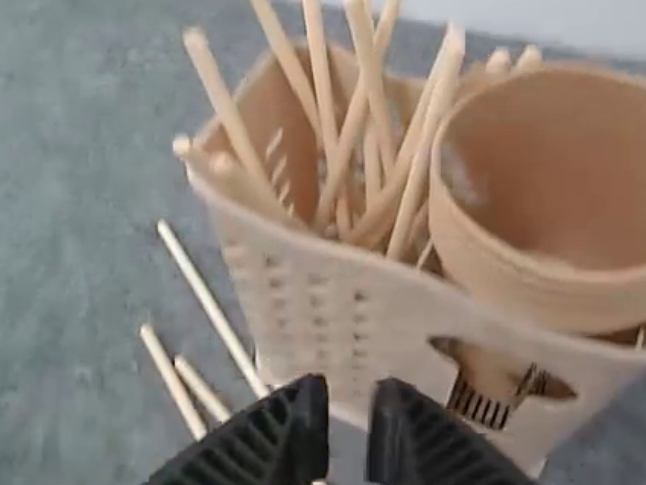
Range to the chopsticks at (324, 85), in millimetres?
=> 236
Guess how far the spot at (257, 268) is from the lens. (in millimetres)
=> 228
Depth to the spot at (312, 295), please. (in millimetres)
=> 226
how far is the spot at (257, 268) from the chopsticks at (324, 85) in real life
(in millimetres)
=> 66
